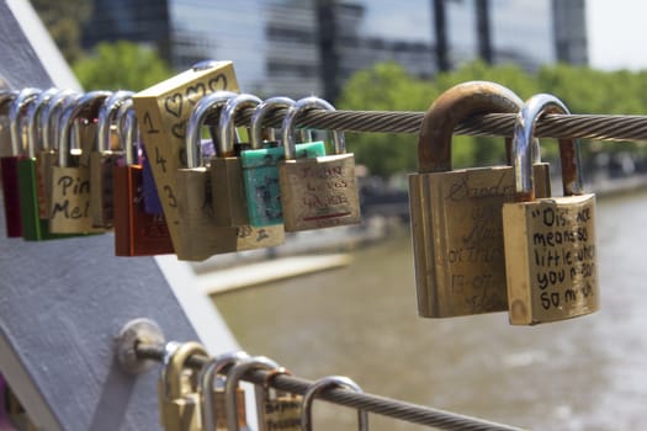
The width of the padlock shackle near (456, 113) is 3.9 cm.
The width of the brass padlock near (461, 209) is 4.9 cm.
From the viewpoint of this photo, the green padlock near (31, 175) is 77.5 cm away.
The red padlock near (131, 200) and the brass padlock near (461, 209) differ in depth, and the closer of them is the brass padlock.
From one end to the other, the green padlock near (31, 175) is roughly 6.9 cm.
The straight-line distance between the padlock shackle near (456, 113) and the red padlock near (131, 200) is 18.9 cm.
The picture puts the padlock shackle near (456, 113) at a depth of 59.6 cm.
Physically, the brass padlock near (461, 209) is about 8.3 cm in length.
